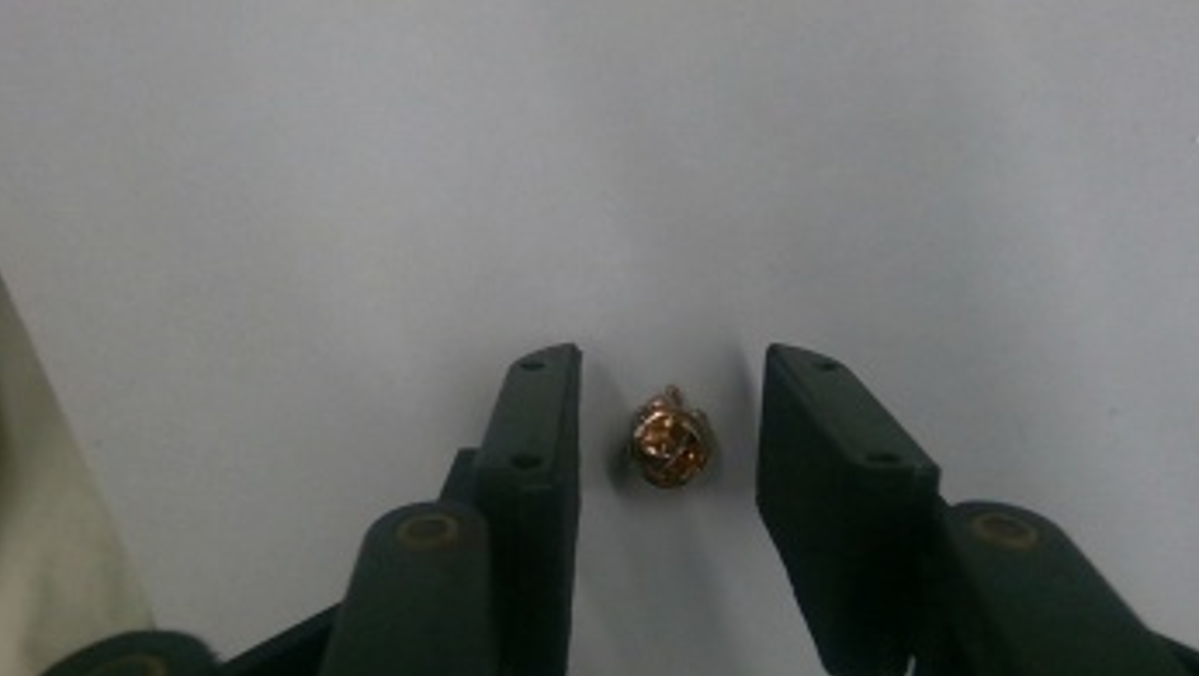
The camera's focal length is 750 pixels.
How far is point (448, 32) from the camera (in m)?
0.107
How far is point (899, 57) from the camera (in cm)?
11.0
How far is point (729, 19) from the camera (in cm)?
10.9
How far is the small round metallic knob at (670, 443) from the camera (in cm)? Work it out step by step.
Physical size ≈ 1.3 cm
Opposite edges: (638, 411), (699, 472)
Size in the image = sqrt((699 - 638)^2 + (472 - 411)^2) = 86 px
Distance = focal length * physical size / size in the image = 750 * 1.3 / 86 = 11.3 cm
